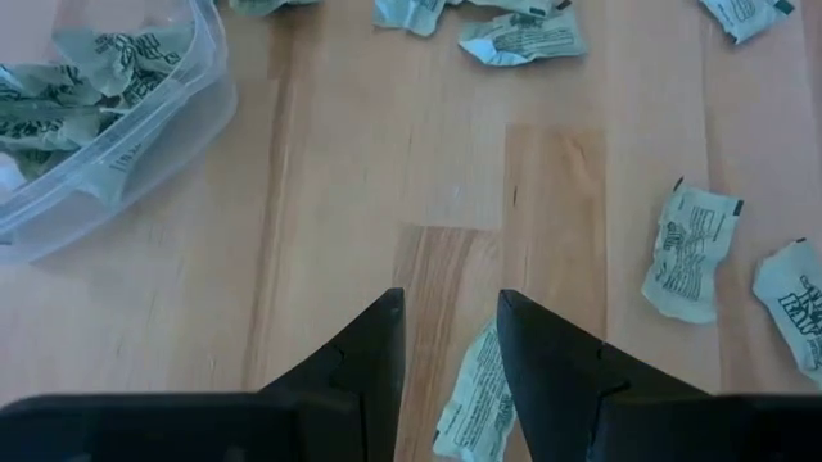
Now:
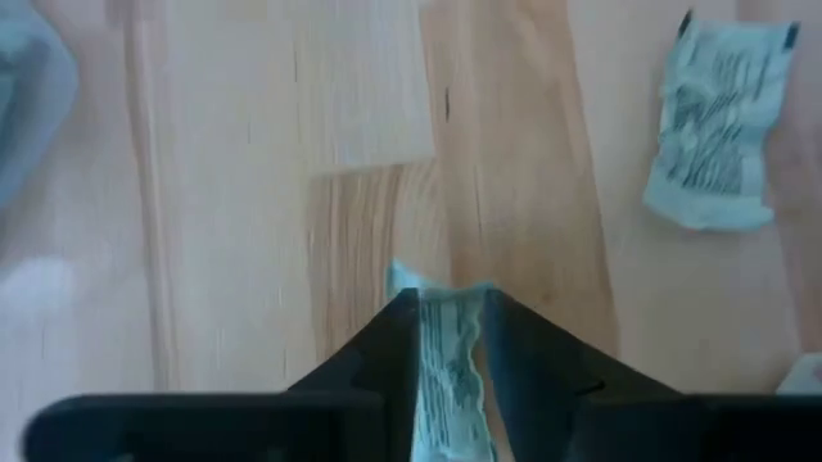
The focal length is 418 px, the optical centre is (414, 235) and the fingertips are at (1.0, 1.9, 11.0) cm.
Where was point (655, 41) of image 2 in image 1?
[658, 189]
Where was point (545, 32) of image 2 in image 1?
[589, 164]
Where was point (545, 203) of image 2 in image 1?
[571, 279]
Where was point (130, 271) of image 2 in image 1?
[242, 272]
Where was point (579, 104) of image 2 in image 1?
[604, 217]
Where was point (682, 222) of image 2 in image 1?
[660, 310]
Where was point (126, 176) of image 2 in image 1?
[258, 192]
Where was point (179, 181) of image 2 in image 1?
[301, 205]
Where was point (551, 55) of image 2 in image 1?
[590, 180]
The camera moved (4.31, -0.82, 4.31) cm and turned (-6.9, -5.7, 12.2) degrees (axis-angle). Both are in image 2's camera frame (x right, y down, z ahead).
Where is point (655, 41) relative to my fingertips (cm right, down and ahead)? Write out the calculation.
Same point in image 1: (658, 189)
Lens distortion: small
Without the rotation = (658, 189) rotated by (6.9, 5.7, -12.2) degrees = (703, 72)
Parallax in x = 703 − 655 = 48 px
Pixels from centre = 703 − 414 = 289 px
Depth = (focal length × move right − pixels from centre × move ahead) / parallax = (418 × 4.31 − 289 × 4.31) / 48 = (1801.58 − 1245.59) / 48 = 555.99 / 48 = 11.6 cm
Right of the camera = (x − centre x) × depth / focal length = (655 − 414) × 11.6 / 418 = 6.7 cm
Down from the camera = (y − centre y) × depth / focal length = (41 − 235) × 11.6 / 418 = -5.4 cm
Offset = (right, down, depth) − fingertips = (6.7, -5.4, 11.6) − (1.0, 1.9, 11.0) = (5.7, -7.3, 0.6) cm
If I closed now, would that point be between the fingertips? no
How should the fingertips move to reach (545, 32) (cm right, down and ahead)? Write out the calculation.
Same point in image 1: (589, 164)
Lens distortion: small
Without the rotation = (589, 164) rotated by (6.9, 5.7, -12.2) degrees = (621, 63)
Parallax in x = 621 − 545 = 76 px
Pixels from centre = 621 − 414 = 207 px
Depth = (focal length × move right − pixels from centre × move ahead) / parallax = (418 × 4.31 − 207 × 4.31) / 76 = (1801.58 − 892.17) / 76 = 909.41 / 76 = 12.0 cm
Right of the camera = (x − centre x) × depth / focal length = (545 − 414) × 12.0 / 418 = 3.8 cm
Down from the camera = (y − centre y) × depth / focal length = (32 − 235) × 12.0 / 418 = -5.8 cm
Offset = (right, down, depth) − fingertips = (3.8, -5.8, 12.0) − (1.0, 1.9, 11.0) = (2.8, -7.7, 1.0) cm
If I closed now, would that point be between the fingertips? no
